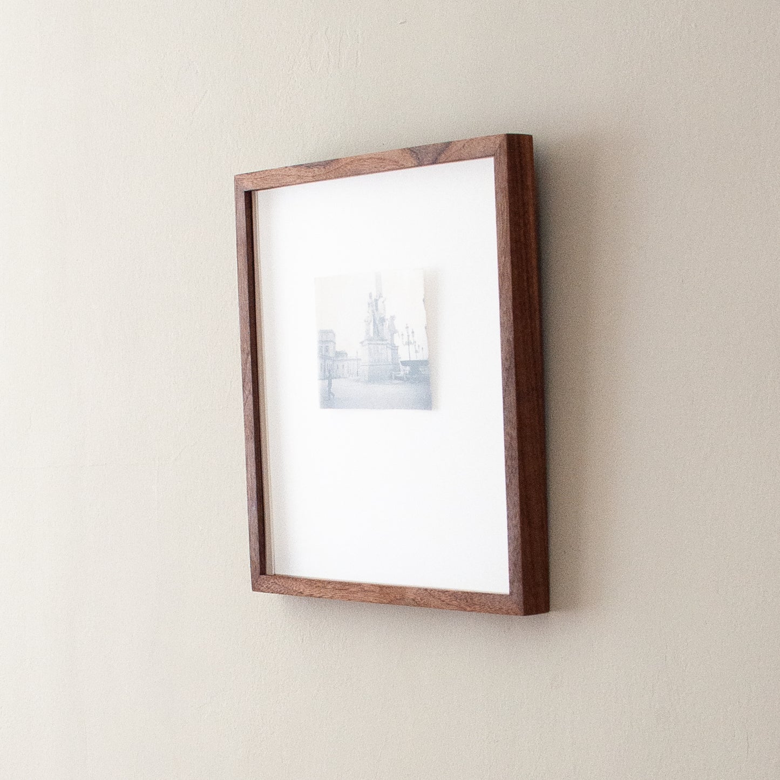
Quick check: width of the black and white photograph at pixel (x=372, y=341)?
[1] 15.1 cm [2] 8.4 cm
[2]
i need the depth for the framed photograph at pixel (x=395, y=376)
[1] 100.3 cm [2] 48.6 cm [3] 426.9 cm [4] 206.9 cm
[1]
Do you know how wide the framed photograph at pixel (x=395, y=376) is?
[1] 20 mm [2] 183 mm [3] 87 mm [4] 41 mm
[2]
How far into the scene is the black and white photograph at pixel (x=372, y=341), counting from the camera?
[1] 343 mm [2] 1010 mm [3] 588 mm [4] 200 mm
[2]
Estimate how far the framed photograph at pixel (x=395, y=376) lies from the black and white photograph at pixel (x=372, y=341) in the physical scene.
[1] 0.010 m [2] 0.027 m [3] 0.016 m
[2]
